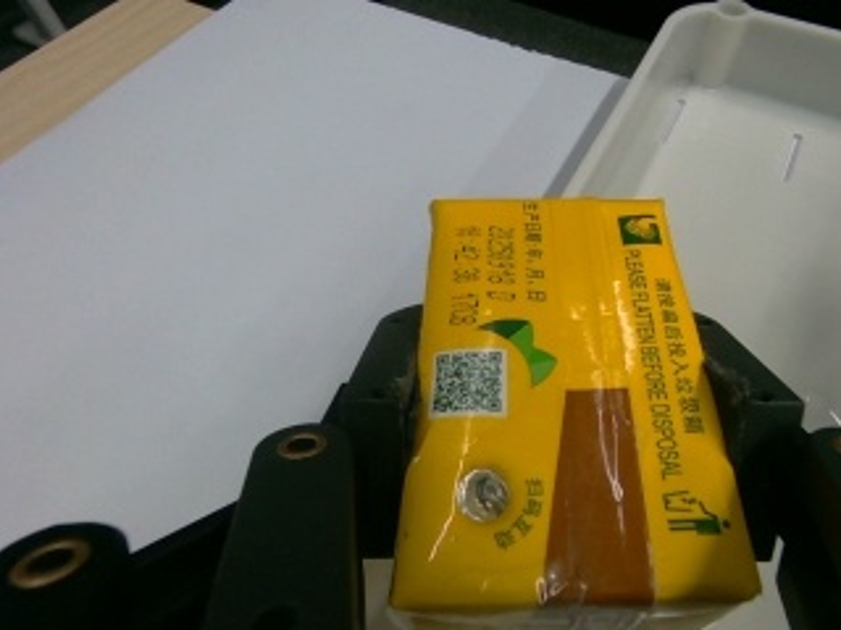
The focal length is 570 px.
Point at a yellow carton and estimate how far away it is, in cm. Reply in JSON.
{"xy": [574, 505], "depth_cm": 7.3}
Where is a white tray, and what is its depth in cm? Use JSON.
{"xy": [839, 153], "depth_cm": 25.8}
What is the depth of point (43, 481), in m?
0.180
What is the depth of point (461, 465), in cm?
7.5
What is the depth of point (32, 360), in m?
0.202
